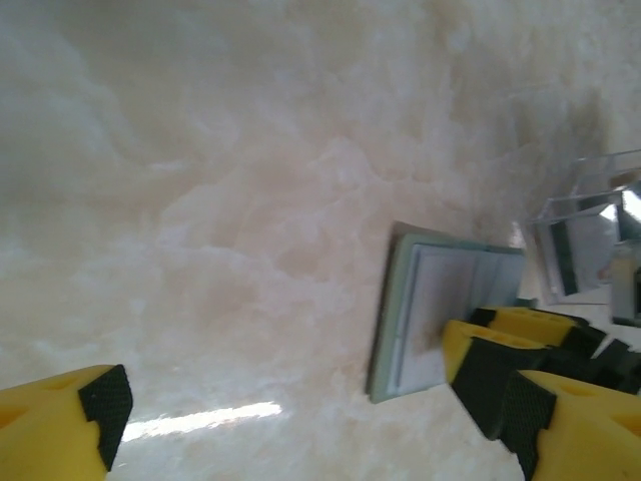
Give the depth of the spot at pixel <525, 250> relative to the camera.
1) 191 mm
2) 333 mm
2) 333 mm
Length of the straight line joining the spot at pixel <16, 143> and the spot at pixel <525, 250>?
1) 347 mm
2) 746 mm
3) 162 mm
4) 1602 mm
1) 347 mm
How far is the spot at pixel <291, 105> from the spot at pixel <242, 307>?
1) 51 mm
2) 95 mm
2) 95 mm
